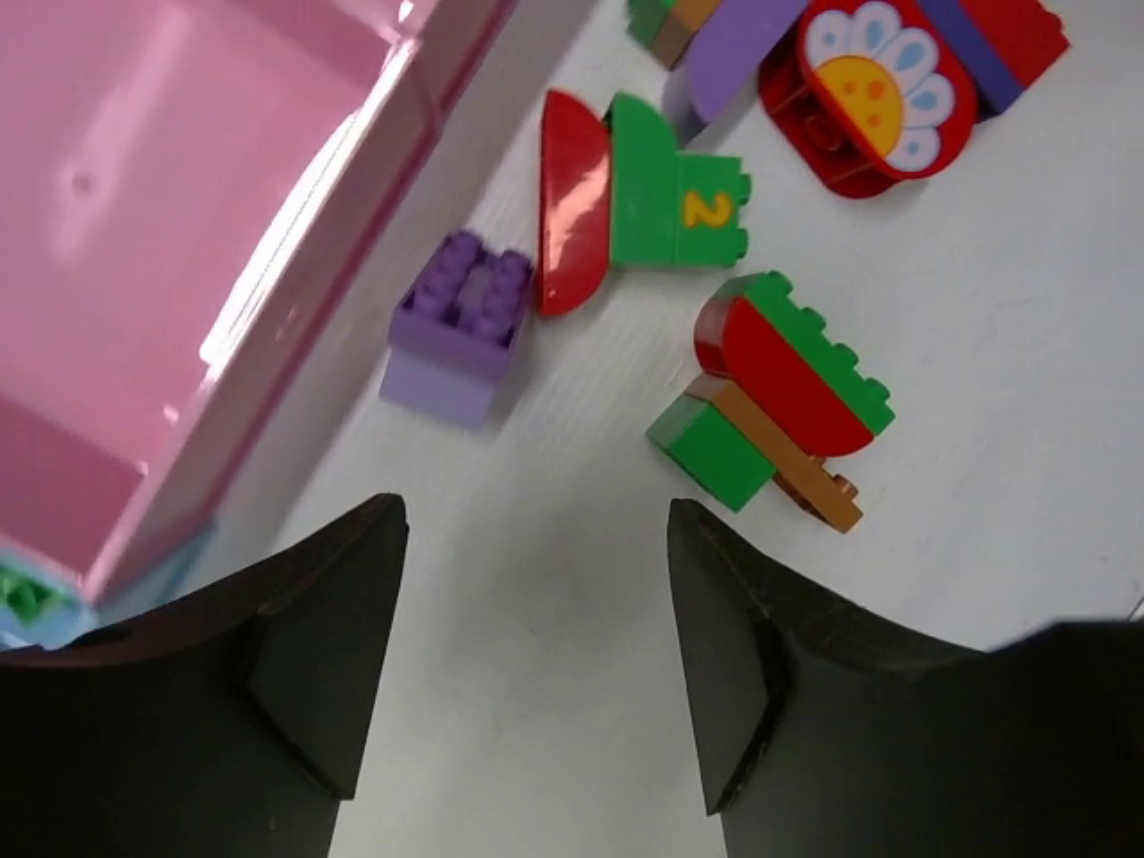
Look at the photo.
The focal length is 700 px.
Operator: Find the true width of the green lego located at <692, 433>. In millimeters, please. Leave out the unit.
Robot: 20
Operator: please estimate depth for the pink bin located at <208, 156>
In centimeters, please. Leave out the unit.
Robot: 21.6
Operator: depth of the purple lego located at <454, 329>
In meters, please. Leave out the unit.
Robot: 0.190
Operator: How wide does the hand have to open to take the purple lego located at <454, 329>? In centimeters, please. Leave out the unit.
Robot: 3.1
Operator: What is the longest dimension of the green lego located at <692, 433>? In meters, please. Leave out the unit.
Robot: 0.039
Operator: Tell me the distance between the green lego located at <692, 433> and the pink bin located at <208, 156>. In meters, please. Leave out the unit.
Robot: 0.173
